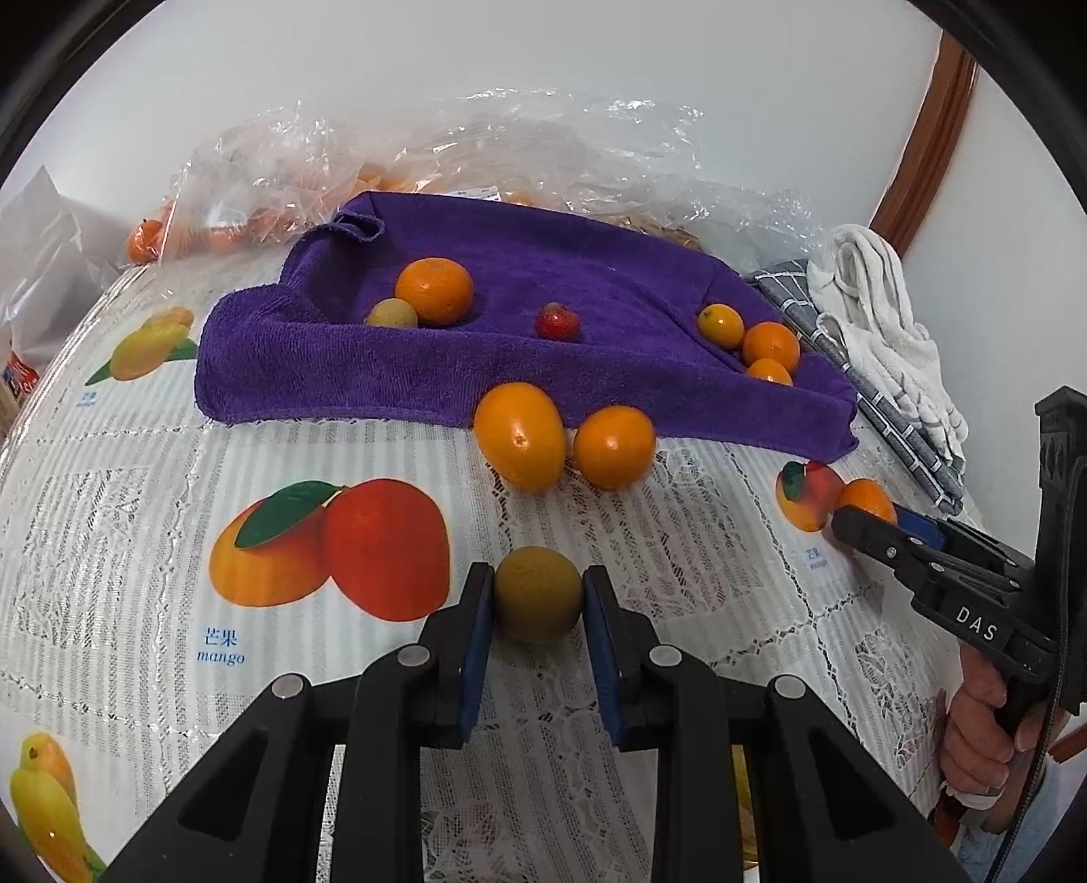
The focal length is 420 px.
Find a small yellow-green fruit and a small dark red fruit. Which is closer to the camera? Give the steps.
Small yellow-green fruit: at (537, 583), depth ≈ 10.7 cm
Small dark red fruit: at (556, 323), depth ≈ 20.2 cm
Compare the depths: 10.7 < 20.2
Closer to the camera: small yellow-green fruit
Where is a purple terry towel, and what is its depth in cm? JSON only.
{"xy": [289, 348], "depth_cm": 12.8}
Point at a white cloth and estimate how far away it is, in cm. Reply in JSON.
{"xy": [858, 283], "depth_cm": 31.0}
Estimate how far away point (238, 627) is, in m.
0.095
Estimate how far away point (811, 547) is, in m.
0.177
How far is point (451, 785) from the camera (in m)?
0.087
